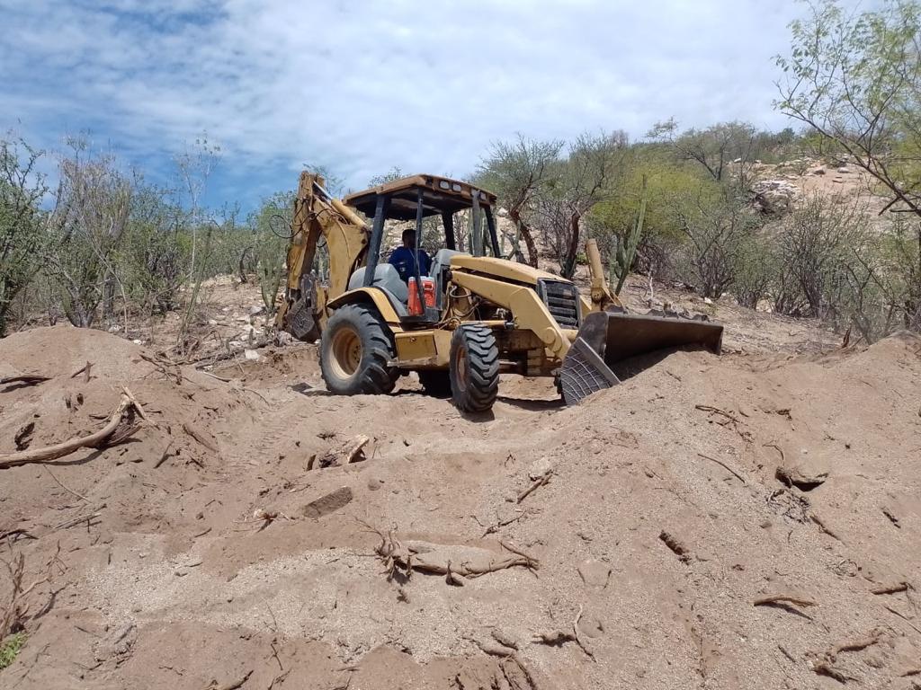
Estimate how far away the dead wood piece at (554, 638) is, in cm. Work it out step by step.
Edges: (533, 642), (575, 635)
True span ~ 16.9 cm
Span in pixels = sqrt((575 - 533)**2 + (642 - 635)**2) = 43 px
Focal length ~ 660 px
Distance = focal length * true span / span in pixels = 660 * 16.9 / 43 = 259.4 cm
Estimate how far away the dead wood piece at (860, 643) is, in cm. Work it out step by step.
Edges: (832, 653), (883, 634)
True span ~ 21.5 cm
Span in pixels = sqrt((883 - 832)**2 + (653 - 634)**2) = 54 px
Distance = focal length * true span / span in pixels = 660 * 21.5 / 54 = 262.8 cm
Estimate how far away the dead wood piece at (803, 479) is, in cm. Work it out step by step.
Edges: (775, 473), (825, 482)
True span ~ 28.9 cm
Span in pixels = sqrt((825 - 775)**2 + (482 - 473)**2) = 51 px
Distance = focal length * true span / span in pixels = 660 * 28.9 / 51 = 374.0 cm
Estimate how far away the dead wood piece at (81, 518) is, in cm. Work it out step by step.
Edges: (52, 531), (105, 503)
True span ~ 33.6 cm
Span in pixels = sqrt((105 - 52)**2 + (531 - 503)**2) = 60 px
Distance = focal length * true span / span in pixels = 660 * 33.6 / 60 = 369.6 cm
